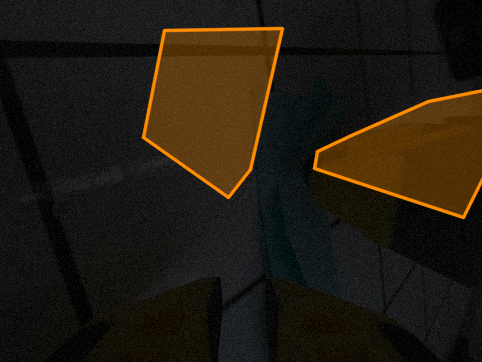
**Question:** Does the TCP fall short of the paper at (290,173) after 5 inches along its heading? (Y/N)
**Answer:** N.

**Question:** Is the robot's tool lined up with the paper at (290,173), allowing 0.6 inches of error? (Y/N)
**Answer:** N.

